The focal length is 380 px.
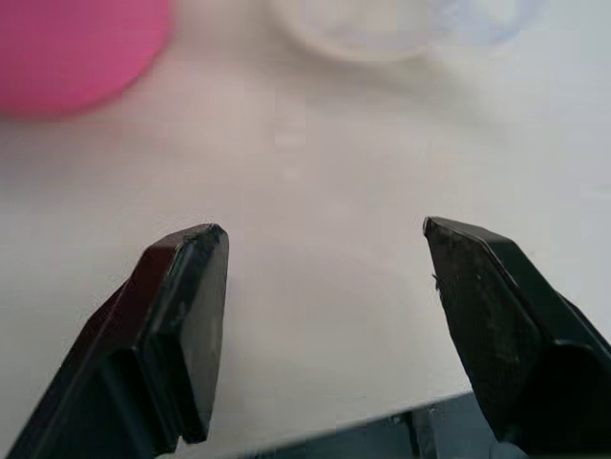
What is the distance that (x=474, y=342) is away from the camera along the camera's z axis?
7.5 cm

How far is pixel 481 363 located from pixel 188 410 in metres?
0.06

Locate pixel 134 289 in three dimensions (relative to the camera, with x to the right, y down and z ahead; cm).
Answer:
(-2.9, 1.1, 6.3)

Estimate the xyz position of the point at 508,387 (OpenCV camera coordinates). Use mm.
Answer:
(35, 28, 64)

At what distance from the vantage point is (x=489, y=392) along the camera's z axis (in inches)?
2.74

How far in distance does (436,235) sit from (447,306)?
0.02 m

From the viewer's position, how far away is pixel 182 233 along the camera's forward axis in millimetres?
83

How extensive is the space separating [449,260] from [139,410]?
0.07 m

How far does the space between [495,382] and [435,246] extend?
0.120 feet

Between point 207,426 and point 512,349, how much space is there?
0.06 metres

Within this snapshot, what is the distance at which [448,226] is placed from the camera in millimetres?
88

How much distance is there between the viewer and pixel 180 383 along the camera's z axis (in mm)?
61

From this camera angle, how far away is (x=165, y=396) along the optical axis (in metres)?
0.06

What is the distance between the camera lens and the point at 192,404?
6.4cm

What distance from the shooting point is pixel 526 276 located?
0.06m

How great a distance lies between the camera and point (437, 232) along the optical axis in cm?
9.3

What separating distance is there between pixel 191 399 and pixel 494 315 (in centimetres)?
5.5

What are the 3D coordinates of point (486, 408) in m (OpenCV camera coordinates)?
(0.035, 0.035, 0.071)
